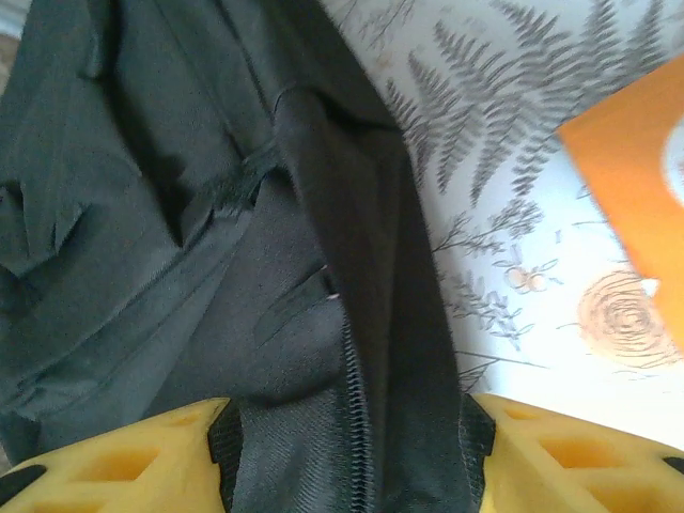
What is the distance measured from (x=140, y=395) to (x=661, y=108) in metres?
0.28

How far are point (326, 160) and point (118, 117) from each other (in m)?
0.15

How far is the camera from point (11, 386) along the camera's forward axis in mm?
264

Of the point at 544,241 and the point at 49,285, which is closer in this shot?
the point at 544,241

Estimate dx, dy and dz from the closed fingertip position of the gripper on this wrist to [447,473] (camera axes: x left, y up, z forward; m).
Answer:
(-0.039, -0.050, 0.070)

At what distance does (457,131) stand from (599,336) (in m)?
0.12

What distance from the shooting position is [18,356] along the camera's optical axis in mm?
260

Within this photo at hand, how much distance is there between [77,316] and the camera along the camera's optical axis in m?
0.24

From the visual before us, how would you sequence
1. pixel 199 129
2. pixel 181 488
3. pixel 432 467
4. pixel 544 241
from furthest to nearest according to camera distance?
pixel 199 129 → pixel 544 241 → pixel 432 467 → pixel 181 488

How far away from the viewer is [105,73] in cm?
23.3

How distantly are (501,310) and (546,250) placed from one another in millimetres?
34

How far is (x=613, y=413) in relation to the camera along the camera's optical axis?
0.17 m

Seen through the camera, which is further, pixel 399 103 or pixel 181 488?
pixel 399 103

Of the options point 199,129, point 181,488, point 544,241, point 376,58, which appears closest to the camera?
point 181,488

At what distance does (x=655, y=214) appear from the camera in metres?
0.16

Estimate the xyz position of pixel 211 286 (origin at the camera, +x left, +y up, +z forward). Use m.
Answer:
(0.065, -0.015, 0.203)

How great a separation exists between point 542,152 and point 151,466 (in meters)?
0.19

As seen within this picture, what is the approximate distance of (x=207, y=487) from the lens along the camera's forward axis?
0.07 meters

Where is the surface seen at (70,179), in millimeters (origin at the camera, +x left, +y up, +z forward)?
(159, 45, 239)

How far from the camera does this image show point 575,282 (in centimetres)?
17.9

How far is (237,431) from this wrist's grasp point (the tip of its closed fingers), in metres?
0.03

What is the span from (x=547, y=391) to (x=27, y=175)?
0.33 metres

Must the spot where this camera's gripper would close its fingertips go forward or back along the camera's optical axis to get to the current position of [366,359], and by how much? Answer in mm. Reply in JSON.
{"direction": "forward", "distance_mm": 23}

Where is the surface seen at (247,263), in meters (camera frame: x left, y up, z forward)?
(0.042, -0.003, 0.181)

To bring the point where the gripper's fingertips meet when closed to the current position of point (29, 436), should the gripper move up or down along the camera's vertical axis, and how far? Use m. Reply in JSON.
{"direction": "down", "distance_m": 0.083}

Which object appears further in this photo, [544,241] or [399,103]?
[399,103]

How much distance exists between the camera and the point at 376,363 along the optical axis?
11.8 cm
